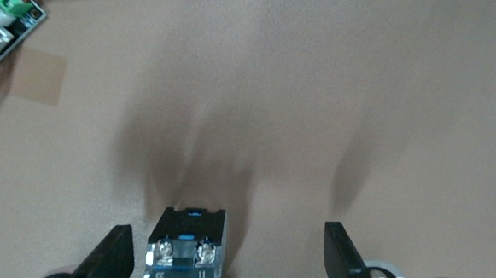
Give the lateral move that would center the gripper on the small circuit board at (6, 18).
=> 9.3 centimetres left
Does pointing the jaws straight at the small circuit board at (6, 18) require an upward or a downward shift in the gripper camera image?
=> Up
